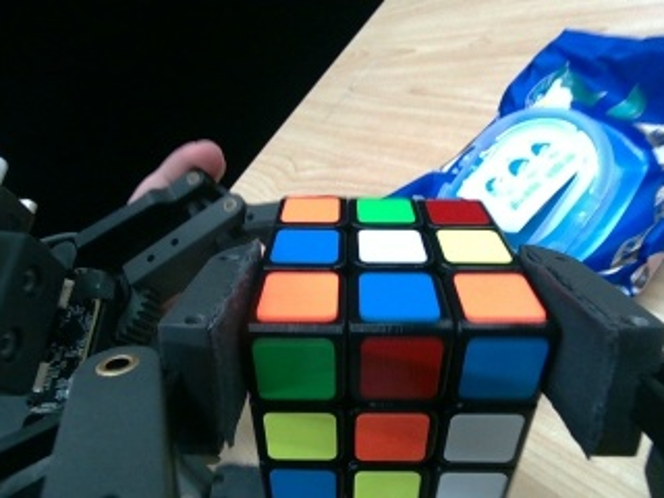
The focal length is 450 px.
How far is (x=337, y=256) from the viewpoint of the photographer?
9.4 centimetres

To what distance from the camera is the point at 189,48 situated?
865mm

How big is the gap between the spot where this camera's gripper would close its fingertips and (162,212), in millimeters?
99

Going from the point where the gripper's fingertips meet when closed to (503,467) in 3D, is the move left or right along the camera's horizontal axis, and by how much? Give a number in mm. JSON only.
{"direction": "right", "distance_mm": 21}

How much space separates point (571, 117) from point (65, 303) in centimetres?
24.1

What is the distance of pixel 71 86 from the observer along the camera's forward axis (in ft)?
2.495

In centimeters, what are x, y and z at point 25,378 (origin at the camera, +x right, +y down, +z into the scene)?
(-8.6, 3.7, 13.0)

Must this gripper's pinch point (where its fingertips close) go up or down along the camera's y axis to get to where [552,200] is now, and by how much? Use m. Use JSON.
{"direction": "up", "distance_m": 0.033}

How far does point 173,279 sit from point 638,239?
0.620 ft

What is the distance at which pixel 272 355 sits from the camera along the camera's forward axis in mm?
77

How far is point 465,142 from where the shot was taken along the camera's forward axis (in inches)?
12.46

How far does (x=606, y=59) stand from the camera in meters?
0.245

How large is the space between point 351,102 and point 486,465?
1.334ft

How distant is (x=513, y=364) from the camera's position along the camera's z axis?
0.078 metres

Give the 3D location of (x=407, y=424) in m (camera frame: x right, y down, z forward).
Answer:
(0.015, 0.033, 0.085)

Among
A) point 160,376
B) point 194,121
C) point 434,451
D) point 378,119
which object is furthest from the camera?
point 194,121

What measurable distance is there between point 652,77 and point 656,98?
11mm

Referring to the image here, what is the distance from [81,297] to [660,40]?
28.7cm

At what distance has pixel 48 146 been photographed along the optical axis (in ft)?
2.443

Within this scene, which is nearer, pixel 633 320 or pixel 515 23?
pixel 633 320

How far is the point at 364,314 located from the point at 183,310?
2.9 cm

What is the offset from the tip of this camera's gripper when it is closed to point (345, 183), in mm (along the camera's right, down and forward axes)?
(-2, -63, 265)

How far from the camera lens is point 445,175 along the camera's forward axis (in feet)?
0.890

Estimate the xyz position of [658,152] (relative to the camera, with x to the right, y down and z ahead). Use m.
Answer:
(0.159, -0.047, 0.210)

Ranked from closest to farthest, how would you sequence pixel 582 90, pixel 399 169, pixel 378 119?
pixel 582 90 < pixel 399 169 < pixel 378 119

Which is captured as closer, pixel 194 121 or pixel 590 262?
pixel 590 262
